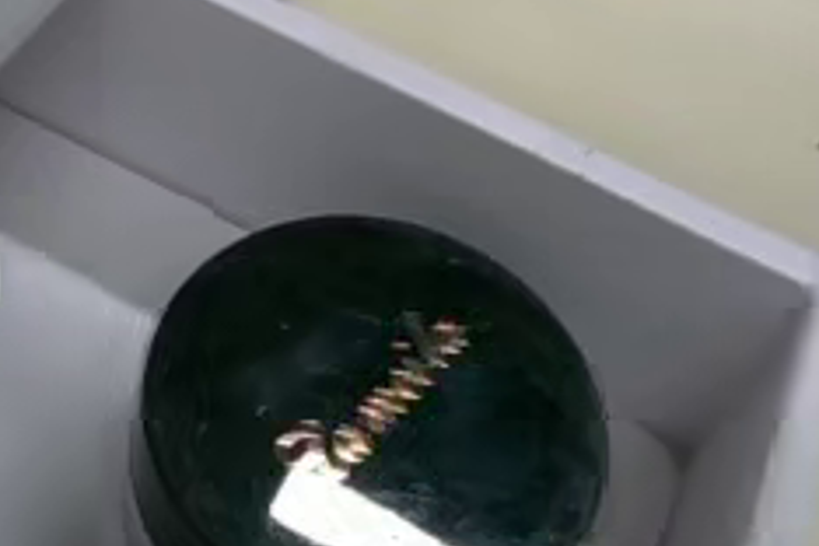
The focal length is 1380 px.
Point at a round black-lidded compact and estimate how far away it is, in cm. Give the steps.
Location: (369, 456)
Edges: (142, 418), (603, 483)
Apparent size = sqrt((603 - 142)^2 + (483 - 418)^2) = 466 px
Real size ≈ 5.1 cm
Depth = focal length * real size / apparent size = 1380 * 5.1 / 466 = 15.1 cm
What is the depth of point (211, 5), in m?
0.17
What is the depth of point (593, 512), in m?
0.15
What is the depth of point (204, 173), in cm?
19.6
